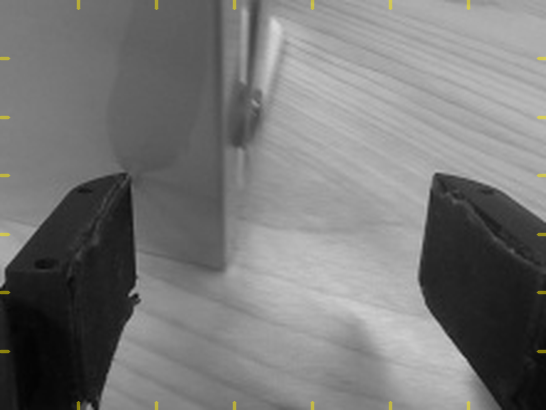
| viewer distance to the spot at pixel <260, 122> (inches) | 6.1 |
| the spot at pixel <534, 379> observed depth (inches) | 2.9 |
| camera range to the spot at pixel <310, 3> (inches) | 7.1 |
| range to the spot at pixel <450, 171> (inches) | 6.0 |
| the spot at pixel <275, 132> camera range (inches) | 6.0 |
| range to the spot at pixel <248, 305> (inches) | 5.0 |
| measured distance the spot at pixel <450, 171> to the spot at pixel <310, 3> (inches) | 2.9 |
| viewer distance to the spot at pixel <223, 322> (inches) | 4.9 |
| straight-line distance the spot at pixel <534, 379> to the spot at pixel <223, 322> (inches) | 2.7 |
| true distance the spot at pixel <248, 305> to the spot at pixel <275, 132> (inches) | 2.0 |
